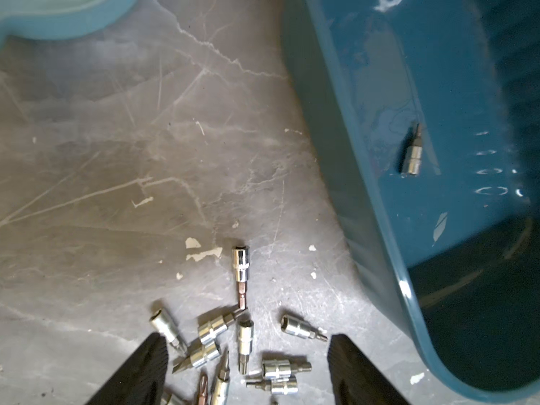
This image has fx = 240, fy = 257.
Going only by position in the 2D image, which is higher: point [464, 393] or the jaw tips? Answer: In the 2D image, the jaw tips appear higher than point [464, 393].
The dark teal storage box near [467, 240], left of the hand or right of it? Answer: Right for the dark teal storage box.
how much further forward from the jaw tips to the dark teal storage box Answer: Roughly 9 cm.
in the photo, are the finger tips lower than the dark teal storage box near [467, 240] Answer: Yes.
